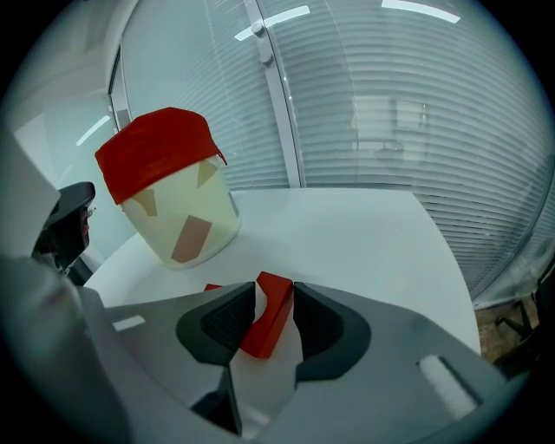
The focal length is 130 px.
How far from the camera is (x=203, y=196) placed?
152 mm

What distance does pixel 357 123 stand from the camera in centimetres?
22.4

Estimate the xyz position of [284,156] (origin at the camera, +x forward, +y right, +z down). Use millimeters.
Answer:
(318, 19, -161)

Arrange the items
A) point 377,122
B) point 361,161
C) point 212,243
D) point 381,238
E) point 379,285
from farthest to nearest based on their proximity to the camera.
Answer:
point 361,161 > point 377,122 > point 212,243 > point 381,238 > point 379,285

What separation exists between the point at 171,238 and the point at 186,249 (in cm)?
2.4

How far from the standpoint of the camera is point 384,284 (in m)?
0.095

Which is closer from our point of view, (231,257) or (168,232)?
(168,232)

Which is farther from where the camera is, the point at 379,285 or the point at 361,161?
the point at 361,161

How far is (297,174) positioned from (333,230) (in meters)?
0.210

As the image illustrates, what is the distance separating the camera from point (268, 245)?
6.95 inches

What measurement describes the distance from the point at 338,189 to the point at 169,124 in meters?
0.309

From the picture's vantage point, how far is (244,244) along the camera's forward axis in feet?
0.618

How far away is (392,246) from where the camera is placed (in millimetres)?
123

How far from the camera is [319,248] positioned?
0.502 feet

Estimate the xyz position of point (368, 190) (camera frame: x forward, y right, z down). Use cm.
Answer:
(24.1, 19.4, -6.0)

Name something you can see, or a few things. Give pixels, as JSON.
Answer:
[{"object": "red block", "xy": [270, 316]}]

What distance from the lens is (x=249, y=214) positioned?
262 mm

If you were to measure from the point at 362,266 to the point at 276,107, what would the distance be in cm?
35.4
